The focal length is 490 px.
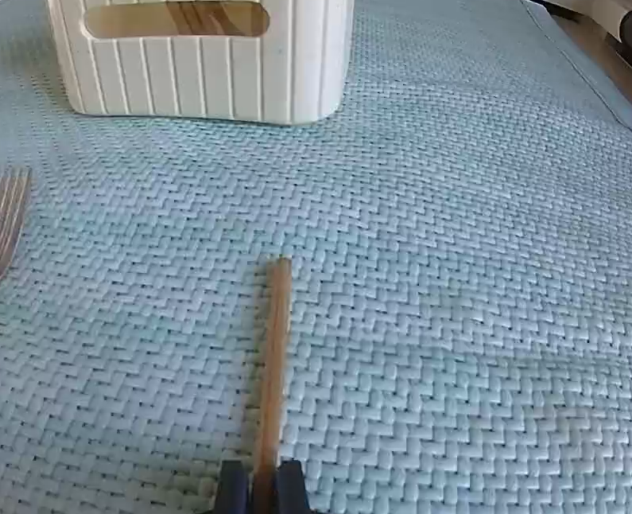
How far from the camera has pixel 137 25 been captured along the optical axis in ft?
0.703

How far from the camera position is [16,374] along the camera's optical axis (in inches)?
5.26

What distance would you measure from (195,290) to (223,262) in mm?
16

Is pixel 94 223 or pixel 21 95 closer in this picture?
pixel 94 223

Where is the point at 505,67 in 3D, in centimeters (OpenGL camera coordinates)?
(15.5, 15.9, -35.9)

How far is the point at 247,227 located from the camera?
19.0 centimetres

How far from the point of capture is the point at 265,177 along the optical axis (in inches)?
8.34

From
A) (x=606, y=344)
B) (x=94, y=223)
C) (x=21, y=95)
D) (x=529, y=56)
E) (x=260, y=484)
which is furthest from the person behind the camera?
(x=529, y=56)

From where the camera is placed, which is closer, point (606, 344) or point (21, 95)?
point (606, 344)

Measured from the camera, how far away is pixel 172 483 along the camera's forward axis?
0.116 meters

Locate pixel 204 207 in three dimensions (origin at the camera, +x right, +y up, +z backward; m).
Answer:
(-0.045, 0.021, -0.196)

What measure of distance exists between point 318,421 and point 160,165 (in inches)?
5.55

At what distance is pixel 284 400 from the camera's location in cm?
13.8

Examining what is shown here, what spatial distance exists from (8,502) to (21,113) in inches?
9.98

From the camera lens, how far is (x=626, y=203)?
0.786 ft

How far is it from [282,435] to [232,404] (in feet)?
0.058

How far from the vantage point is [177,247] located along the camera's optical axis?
180mm

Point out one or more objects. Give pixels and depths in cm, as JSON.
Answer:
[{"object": "single chopstick", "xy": [273, 369], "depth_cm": 14.2}]
